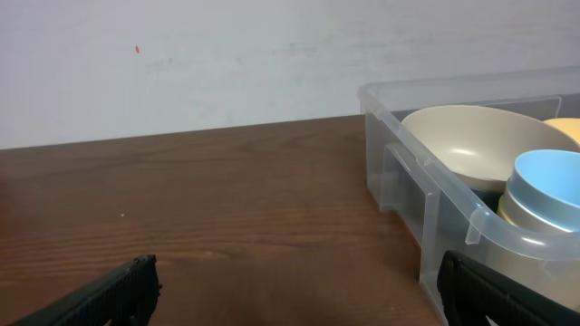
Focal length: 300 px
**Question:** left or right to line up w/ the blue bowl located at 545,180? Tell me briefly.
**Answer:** Right!

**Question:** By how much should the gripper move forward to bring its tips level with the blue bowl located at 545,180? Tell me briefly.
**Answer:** About 11.7 cm, forward only.

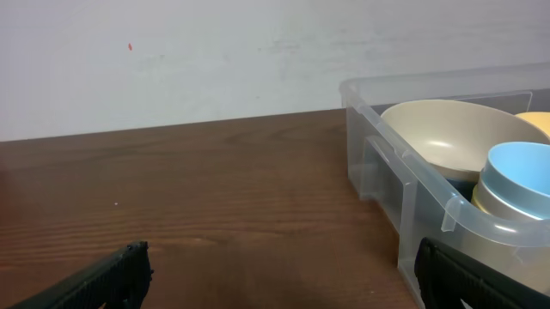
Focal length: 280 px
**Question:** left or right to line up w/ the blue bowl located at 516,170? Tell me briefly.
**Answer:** Right!

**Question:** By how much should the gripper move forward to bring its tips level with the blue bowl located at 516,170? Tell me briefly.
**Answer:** About 11.7 cm, forward only.

